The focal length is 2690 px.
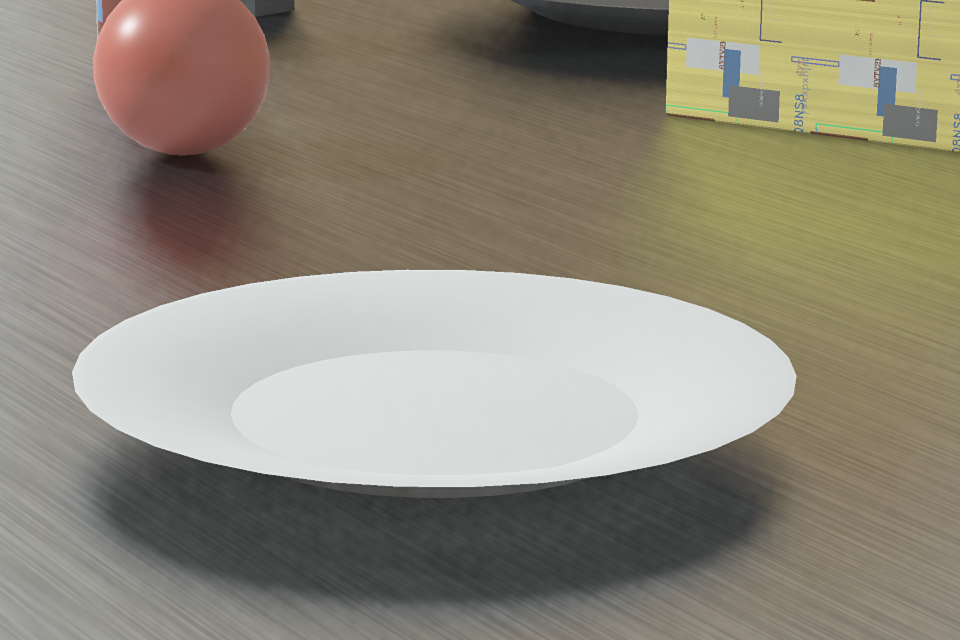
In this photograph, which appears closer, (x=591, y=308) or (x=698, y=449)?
(x=698, y=449)

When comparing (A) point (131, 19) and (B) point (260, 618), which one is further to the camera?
(A) point (131, 19)

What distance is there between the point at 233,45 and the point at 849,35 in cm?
24.4

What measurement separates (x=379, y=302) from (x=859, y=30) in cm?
33.6

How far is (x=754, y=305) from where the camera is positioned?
83.4cm

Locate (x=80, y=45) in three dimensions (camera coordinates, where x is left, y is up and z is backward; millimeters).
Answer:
(184, 127, -1239)

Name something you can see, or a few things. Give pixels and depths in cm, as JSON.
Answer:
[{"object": "plate", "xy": [434, 380], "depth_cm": 74.4}]

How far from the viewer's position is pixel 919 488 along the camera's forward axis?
67.5 centimetres

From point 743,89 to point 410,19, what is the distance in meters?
0.276

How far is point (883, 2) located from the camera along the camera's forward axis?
3.424 ft

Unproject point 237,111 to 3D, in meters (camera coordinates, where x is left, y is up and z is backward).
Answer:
(0.090, 0.078, -1.002)

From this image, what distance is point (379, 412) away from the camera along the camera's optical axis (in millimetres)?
716

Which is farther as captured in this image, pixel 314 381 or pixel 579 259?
pixel 579 259

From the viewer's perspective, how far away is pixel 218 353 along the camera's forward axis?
74.6 centimetres

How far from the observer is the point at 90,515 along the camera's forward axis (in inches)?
25.62

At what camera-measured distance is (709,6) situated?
3.549ft

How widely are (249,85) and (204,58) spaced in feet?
0.074

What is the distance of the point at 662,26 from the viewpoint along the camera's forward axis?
4.153 ft
